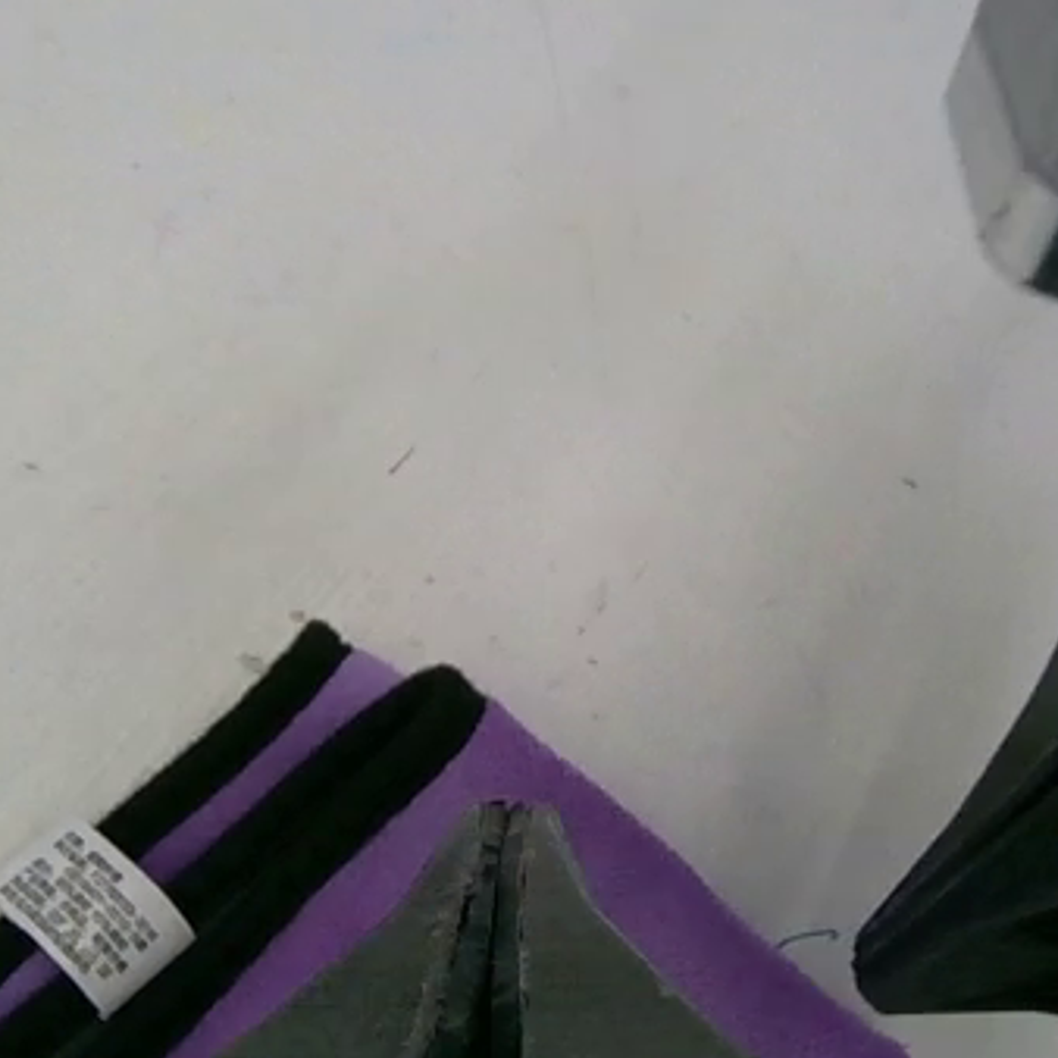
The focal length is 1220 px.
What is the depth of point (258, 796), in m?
0.232
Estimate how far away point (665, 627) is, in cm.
29.8
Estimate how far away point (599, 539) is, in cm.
30.2
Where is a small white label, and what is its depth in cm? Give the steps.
Position in the image: (76, 893)
Opposite edges: (32, 851), (152, 974)
Size in pixels = sqrt((152 - 32)^2 + (974 - 851)^2) = 172 px
Actual size: about 3.1 cm
Distance from the camera = focal length * actual size / size in pixels = 1220 * 3.1 / 172 = 22.0 cm
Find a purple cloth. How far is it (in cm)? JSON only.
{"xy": [361, 674], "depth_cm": 24.6}
